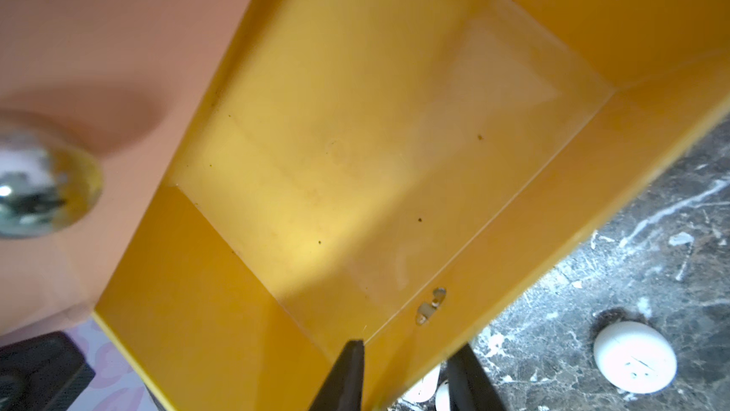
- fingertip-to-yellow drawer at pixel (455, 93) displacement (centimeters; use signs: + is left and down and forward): -2.5, -6.7, +8.4
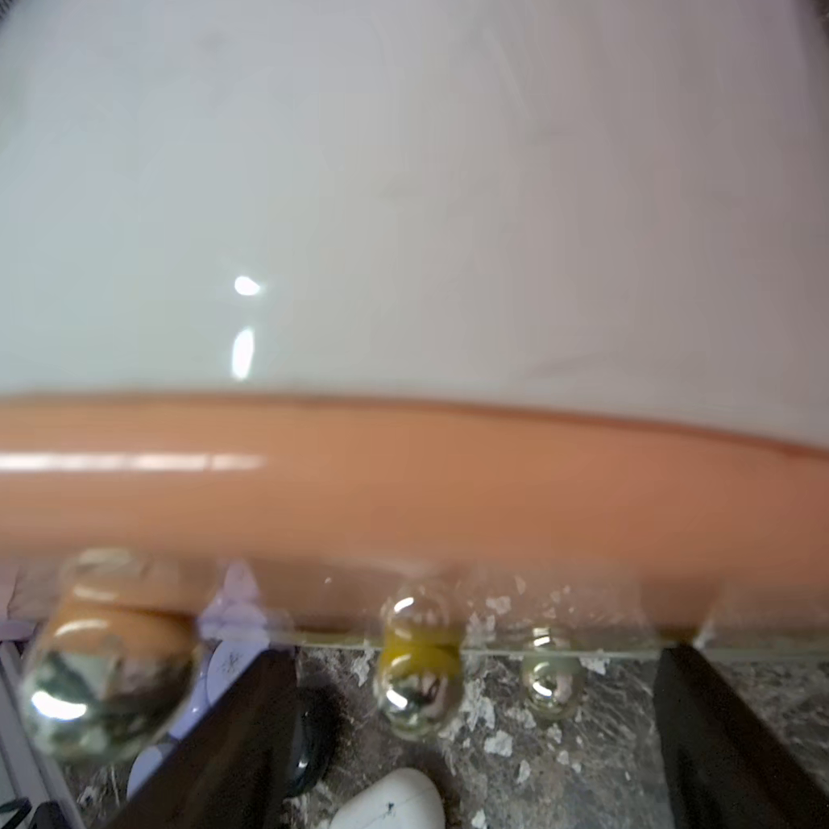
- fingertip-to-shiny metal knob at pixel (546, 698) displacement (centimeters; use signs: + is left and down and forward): -3.4, +14.2, +9.4
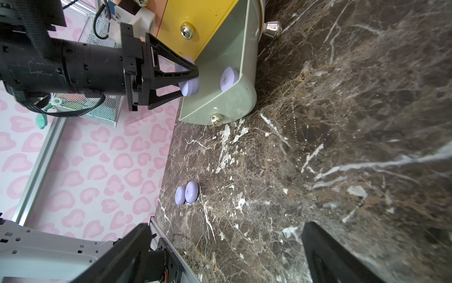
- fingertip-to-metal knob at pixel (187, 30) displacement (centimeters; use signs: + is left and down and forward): +6.2, -12.4, +24.1
